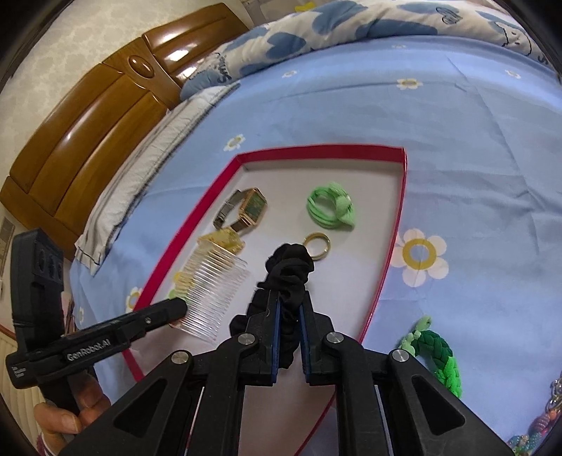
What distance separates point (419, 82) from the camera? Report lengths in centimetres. Approx. 22.7 cm
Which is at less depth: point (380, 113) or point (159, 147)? Point (380, 113)
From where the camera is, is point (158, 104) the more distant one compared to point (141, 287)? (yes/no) Yes
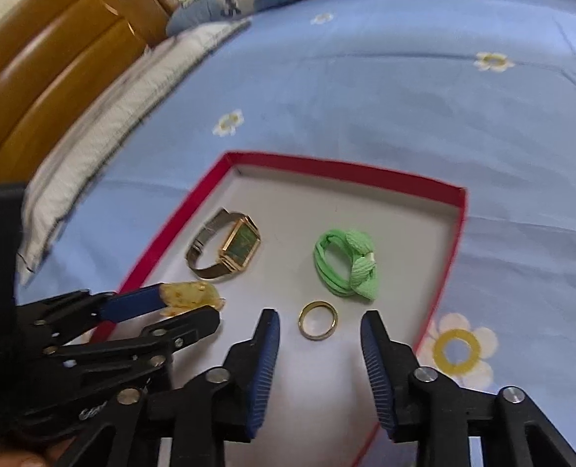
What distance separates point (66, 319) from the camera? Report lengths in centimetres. Approx. 14.7 cm
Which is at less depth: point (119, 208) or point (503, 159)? Point (503, 159)
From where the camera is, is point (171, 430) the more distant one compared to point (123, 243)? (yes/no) No
